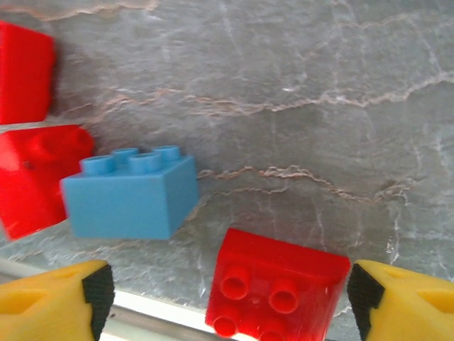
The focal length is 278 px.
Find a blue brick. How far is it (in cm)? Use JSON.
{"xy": [131, 195], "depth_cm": 7.8}
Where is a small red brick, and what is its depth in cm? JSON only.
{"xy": [273, 291], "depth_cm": 8.8}
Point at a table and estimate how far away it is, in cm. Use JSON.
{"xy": [319, 106], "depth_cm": 9.4}
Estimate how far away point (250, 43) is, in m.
0.093
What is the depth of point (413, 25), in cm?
8.4
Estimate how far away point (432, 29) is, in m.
0.084
